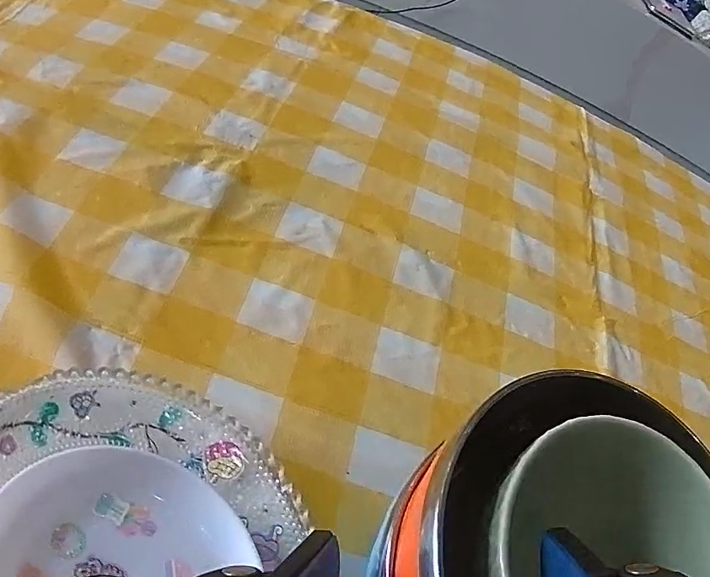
(1) the spot at column 394, row 43 or the spot at column 489, row 271 nearer to camera
Solution: The spot at column 489, row 271.
(2) the spot at column 649, row 509 or the spot at column 673, row 33 nearer to camera
Solution: The spot at column 649, row 509.
(3) the spot at column 423, row 9 or the spot at column 436, row 418 nearer to camera
Solution: The spot at column 436, row 418.
